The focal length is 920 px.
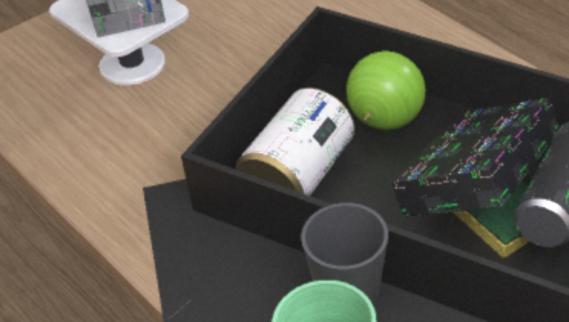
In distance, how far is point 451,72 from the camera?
96.7cm

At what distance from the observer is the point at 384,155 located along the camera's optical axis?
37.14 inches

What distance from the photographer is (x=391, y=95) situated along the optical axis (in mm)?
914

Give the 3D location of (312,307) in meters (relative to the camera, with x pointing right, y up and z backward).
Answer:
(0.022, -0.113, -0.713)

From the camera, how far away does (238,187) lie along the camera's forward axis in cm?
85.0

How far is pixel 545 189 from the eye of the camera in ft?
2.523

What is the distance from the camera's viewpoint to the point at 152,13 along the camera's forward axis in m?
0.994

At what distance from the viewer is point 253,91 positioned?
93.4 centimetres

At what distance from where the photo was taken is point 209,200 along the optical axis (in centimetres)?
88.8
